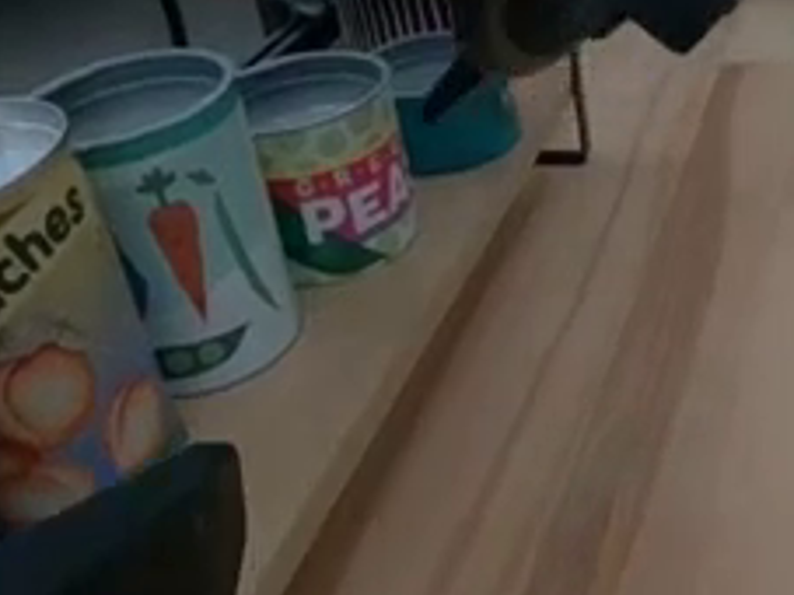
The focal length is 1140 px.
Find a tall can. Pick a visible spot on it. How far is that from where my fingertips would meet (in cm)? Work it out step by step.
Where the fingertips would meet: pixel (647, 513), depth ≈ 11.0 cm
Tall can: pixel (159, 117), depth ≈ 31.8 cm
Ahead = object depth - fingertip depth = 31.8 - 11.0 = 20.8 cm
Right of the fingertips ≈ -11.8 cm
Down from the fingertips ≈ -7.5 cm
Straight-line distance = √(ahead² + right² + down²) = √(20.8² + (-11.8)² + (-7.5)²) = 25.1 cm
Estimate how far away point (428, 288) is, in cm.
37.4
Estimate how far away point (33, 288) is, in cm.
24.7
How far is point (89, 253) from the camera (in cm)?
26.1
